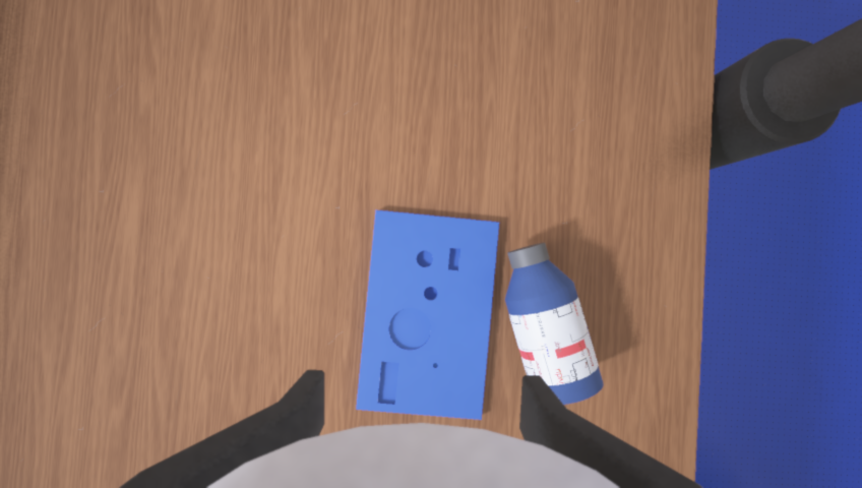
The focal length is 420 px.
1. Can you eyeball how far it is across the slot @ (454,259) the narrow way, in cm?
0.9
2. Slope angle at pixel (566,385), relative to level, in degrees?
14
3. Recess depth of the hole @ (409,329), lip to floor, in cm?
0.3
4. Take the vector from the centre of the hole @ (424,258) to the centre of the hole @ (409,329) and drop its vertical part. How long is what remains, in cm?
5.9
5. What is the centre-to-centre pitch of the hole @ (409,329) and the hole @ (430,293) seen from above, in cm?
3.4
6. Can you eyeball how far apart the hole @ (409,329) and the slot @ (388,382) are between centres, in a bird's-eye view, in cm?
4.7
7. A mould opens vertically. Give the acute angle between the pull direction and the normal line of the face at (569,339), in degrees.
11
